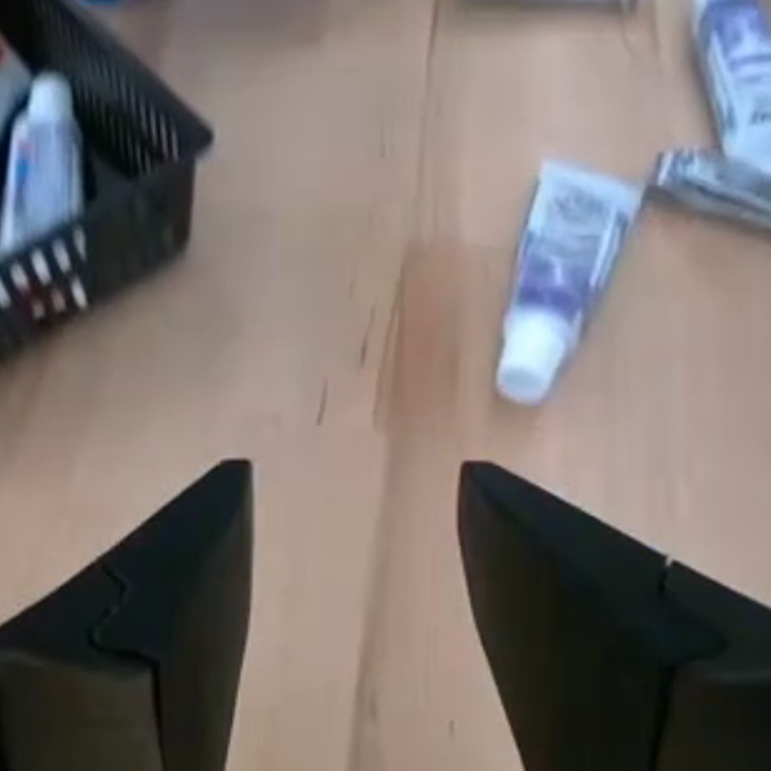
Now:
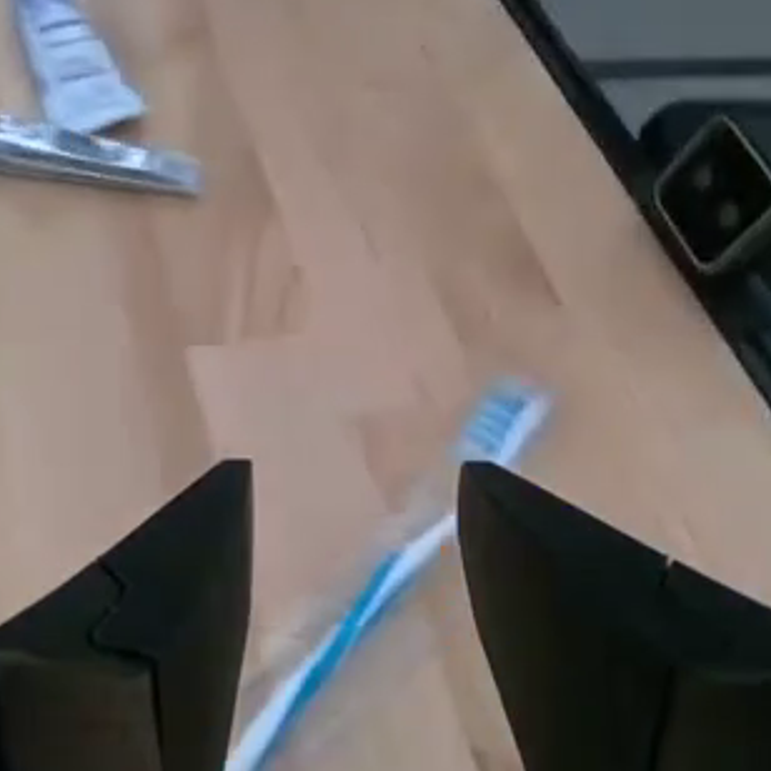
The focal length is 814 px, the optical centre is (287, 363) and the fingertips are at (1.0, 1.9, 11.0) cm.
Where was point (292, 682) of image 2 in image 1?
out of view
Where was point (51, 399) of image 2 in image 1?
[723, 458]
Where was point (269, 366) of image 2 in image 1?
out of view
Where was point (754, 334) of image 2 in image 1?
out of view
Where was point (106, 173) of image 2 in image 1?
out of view
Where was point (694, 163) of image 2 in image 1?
out of view
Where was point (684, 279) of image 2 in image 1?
out of view
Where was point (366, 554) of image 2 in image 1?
out of view
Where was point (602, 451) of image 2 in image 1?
out of view
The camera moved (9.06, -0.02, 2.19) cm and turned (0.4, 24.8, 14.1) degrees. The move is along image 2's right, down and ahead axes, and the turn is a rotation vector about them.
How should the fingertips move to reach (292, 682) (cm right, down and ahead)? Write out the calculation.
Same point in image 1: out of view, so can't triangulate
Depth ≈ 20.4 cm
Right of the camera = (x − centre x) × depth ÷ focal length = (292 − 287) × 20.4 ÷ 814 = 0.1 cm
Down from the camera = (y − centre y) × depth ÷ focal length = (682 − 363) × 20.4 ÷ 814 = 8.0 cm
Offset = (right, down, depth) − fingertips = (0.1, 8.0, 20.4) − (1.0, 1.9, 11.0) = (-0.9, 6.1, 9.4) cm
Is that point where the fingertips would close? no
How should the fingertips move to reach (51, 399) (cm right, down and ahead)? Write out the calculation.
Same point in image 1: (723, 458)
Lens distortion: small
With the camera's turn undone = (723, 458) rotated by (-0.4, -24.8, -14.1) degrees = (347, 396)
Disparity in x = 347 − 51 = 296 px
Pixels from centre = 347 − 287 = 60 px
Depth = (focal length × move right − pixels from centre × move ahead) ÷ disparity = (814 × 9.06 − 60 × 2.19) ÷ 296 = (7374.84 − 131.4) ÷ 296 = 7243.44 ÷ 296 = 24.5 cm
Right of the camera = (x − centre x) × depth ÷ focal length = (51 − 287) × 24.5 ÷ 814 = -7.1 cm
Down from the camera = (y − centre y) × depth ÷ focal length = (399 − 363) × 24.5 ÷ 814 = 1.1 cm
Offset = (right, down, depth) − fingertips = (-7.1, 1.1, 24.5) − (1.0, 1.9, 11.0) = (-8.1, -0.8, 13.5) cm
Is that point where the fingertips would close? no
